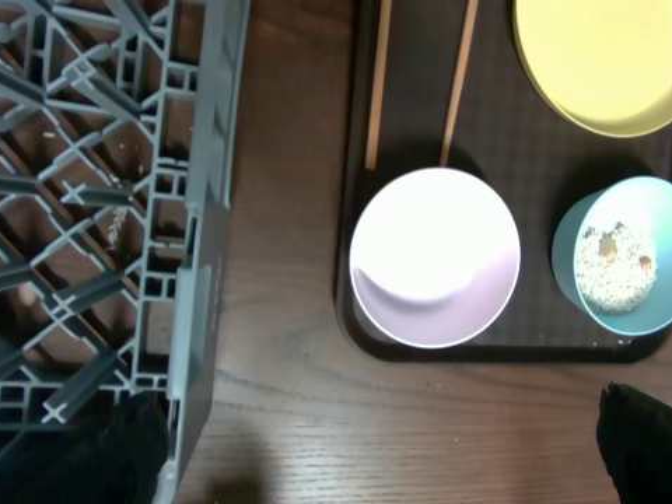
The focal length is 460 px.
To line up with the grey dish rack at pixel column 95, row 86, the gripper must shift left.
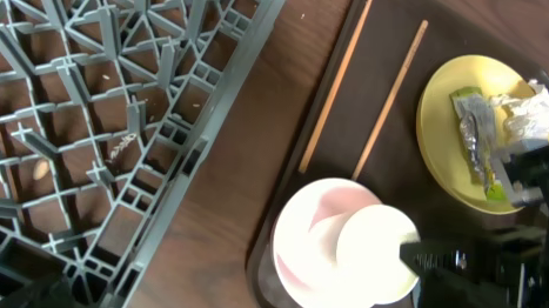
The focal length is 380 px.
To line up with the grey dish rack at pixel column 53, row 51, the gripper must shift left.
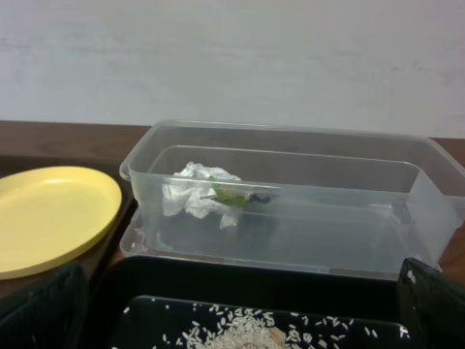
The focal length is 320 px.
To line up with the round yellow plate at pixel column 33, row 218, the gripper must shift left.
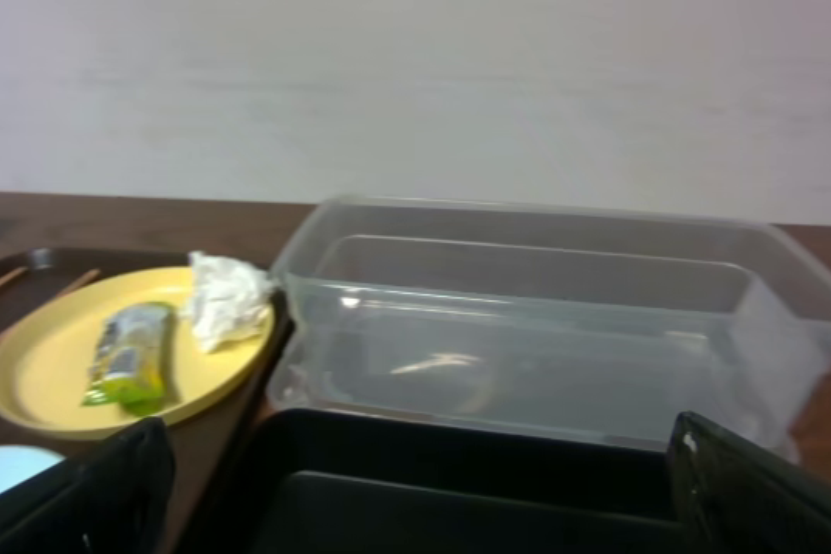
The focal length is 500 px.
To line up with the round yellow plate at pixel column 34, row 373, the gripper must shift left.
